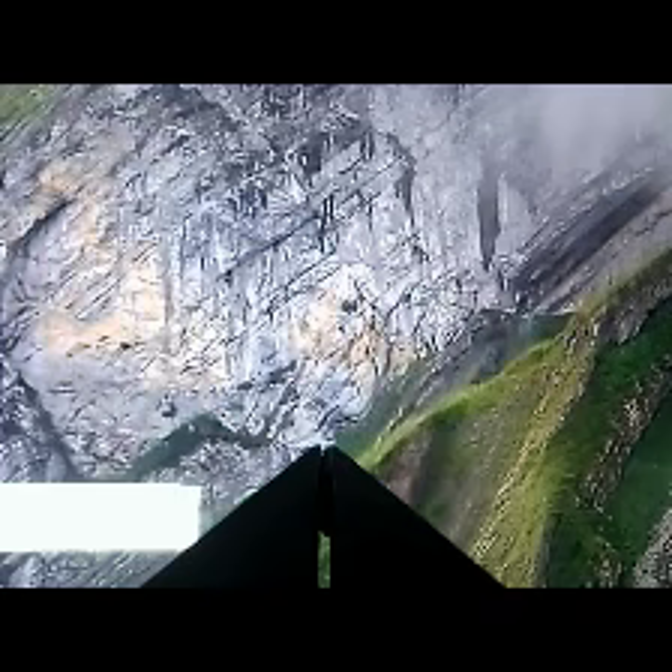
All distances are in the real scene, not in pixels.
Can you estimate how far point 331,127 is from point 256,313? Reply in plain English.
The segment joining point 256,313 and point 331,127 has a length of 10.3 cm.

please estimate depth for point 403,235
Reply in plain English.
Point 403,235 appears at a camera distance of 37.1 cm.

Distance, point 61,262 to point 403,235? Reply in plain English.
The actual distance between point 61,262 and point 403,235 is close to 17.2 cm.

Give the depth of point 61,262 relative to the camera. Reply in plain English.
From the lens, point 61,262 is about 35.6 cm away.

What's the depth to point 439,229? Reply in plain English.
Point 439,229 sits 37.3 cm from the camera.

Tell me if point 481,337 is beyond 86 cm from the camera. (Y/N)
N.

